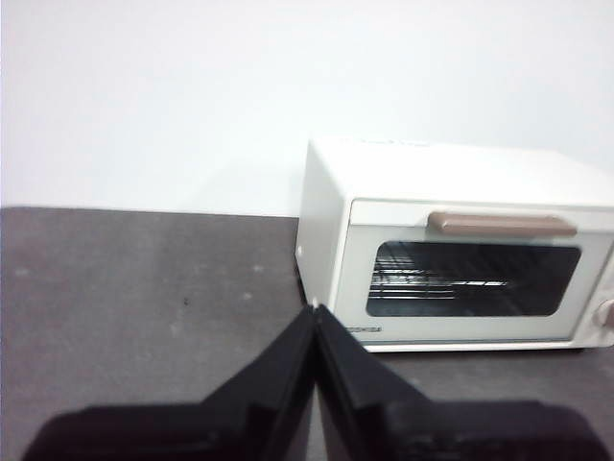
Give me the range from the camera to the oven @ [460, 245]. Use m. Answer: 0.426 meters
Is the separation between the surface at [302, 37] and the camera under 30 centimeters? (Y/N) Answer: N
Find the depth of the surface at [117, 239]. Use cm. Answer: 66.6 centimeters
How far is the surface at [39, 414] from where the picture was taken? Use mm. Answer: 376 millimeters
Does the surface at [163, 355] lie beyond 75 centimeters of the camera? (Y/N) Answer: N
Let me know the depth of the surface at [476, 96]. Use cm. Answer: 76.1 centimeters
